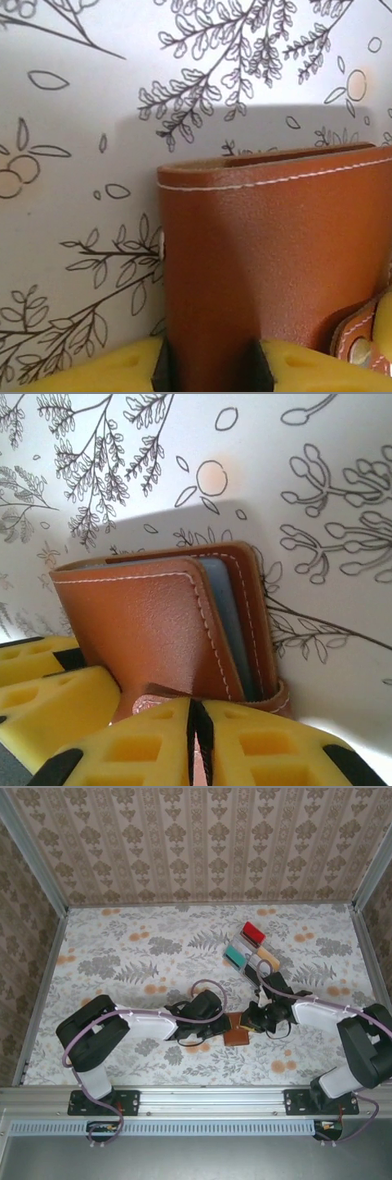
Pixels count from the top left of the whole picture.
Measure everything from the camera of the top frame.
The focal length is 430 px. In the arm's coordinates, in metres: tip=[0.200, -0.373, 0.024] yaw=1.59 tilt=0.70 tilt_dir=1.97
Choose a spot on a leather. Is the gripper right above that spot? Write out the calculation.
Leather: at (278, 247)
Spot straight below the gripper: (213, 358)
Offset right in the image ≈ 0.011 m
Offset up in the image ≈ 0.026 m
Image right, in the arm's axes = (cos(yaw), sin(yaw)) = (cos(1.59), sin(1.59)) = (-0.019, 1.000)
Image up, in the arm's axes = (-sin(yaw), cos(yaw)) = (-1.000, -0.019)
Move = offset right × image right + offset up × image up = 0.011 × (-0.019, 1.000) + 0.026 × (-1.000, -0.019) = (-0.026, 0.011) m
New position = tip + move = (0.200, -0.373) + (-0.026, 0.011) = (0.174, -0.362) m
Length of the move = √((-0.026)² + 0.011²) = 0.028 m
Lined up (within 0.02 m)? 0.028 ≥ 0.02, so no
